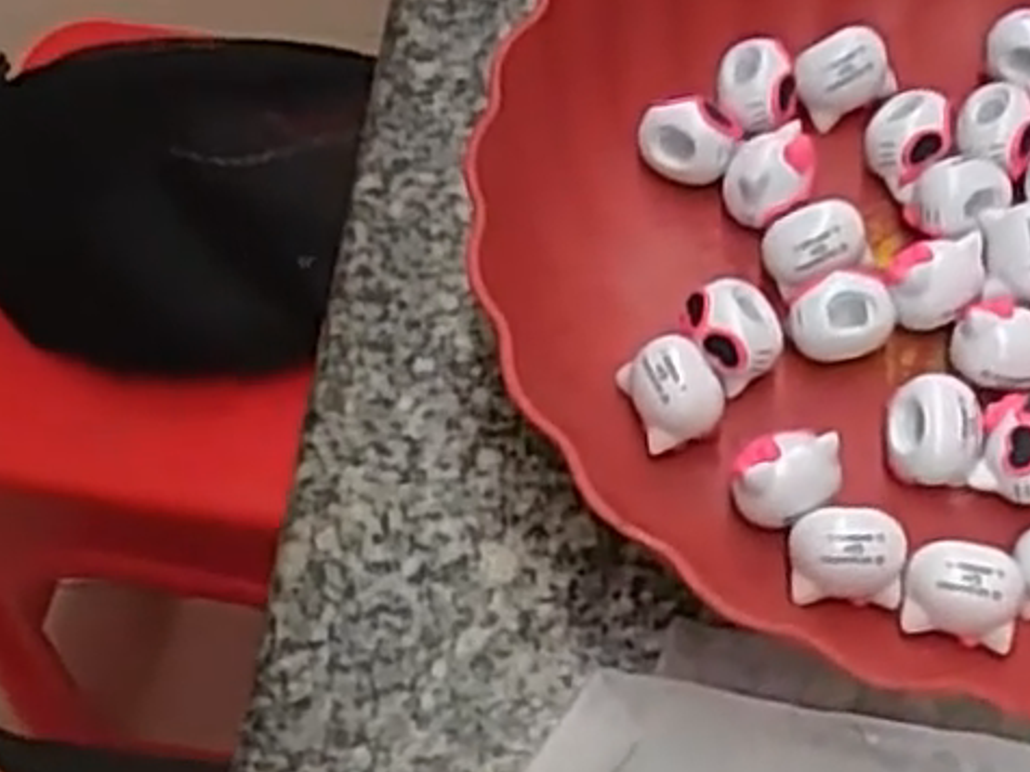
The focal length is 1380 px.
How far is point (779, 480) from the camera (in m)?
0.317
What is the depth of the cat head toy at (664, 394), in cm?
33.5
